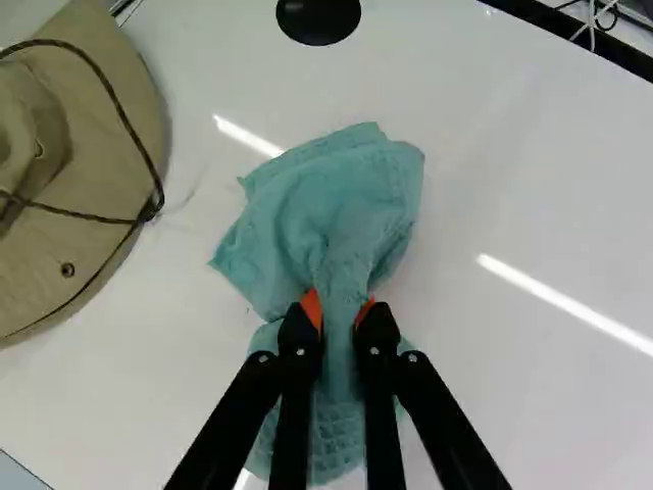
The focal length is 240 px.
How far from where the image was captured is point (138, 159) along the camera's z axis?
0.702 feet

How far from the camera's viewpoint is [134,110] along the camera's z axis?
21.4cm

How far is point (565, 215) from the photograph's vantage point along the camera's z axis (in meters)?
0.218

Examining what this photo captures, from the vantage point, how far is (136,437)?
191 millimetres

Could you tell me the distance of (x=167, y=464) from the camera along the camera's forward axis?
188 millimetres

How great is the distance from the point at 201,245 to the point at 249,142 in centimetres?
10.6

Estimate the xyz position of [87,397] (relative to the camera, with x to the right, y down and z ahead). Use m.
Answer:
(-0.207, 0.120, 0.196)

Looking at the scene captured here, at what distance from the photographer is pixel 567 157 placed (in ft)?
0.744

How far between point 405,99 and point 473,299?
198 mm

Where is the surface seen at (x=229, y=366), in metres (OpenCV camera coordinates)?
(-0.088, 0.093, 0.199)

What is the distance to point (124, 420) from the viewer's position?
0.635 feet

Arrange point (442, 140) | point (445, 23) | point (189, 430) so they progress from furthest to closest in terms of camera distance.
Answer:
point (445, 23)
point (442, 140)
point (189, 430)

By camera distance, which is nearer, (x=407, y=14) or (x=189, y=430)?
(x=189, y=430)

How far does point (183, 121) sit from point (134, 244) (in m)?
0.125

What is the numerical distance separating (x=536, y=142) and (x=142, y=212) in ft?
1.210

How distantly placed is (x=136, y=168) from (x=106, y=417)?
8.30 inches

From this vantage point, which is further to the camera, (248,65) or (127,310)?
(248,65)

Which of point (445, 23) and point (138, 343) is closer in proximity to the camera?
point (138, 343)

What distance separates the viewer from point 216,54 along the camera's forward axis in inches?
9.67

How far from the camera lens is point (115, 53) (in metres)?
0.209

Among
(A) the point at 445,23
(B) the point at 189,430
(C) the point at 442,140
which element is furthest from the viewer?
(A) the point at 445,23

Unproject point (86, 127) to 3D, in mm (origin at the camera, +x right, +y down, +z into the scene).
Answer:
(-219, -112, 207)

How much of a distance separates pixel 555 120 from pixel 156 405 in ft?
1.456
